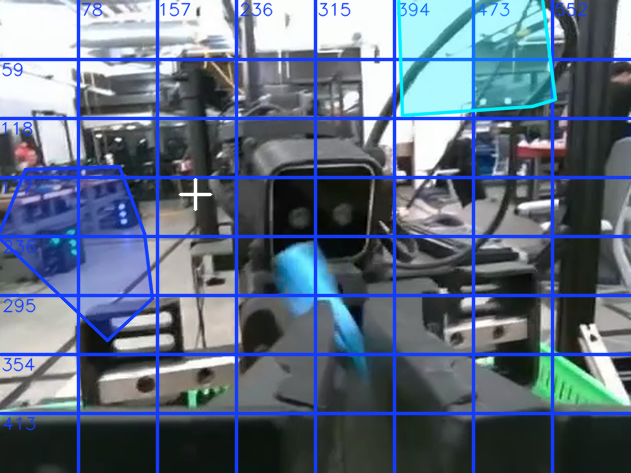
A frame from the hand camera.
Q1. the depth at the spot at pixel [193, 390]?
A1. That's 0.15 meters.

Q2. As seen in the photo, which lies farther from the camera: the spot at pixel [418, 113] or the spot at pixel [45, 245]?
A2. The spot at pixel [418, 113].

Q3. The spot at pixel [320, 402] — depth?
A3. I'd estimate 0.06 meters.

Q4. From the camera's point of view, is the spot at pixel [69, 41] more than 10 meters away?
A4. no

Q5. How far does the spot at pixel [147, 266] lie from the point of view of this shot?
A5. Maybe 4.23 meters.

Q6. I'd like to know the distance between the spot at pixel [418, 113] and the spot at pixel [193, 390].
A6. It comes to 5.56 meters.

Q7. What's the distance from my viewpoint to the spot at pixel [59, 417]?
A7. Looks like 0.03 meters.

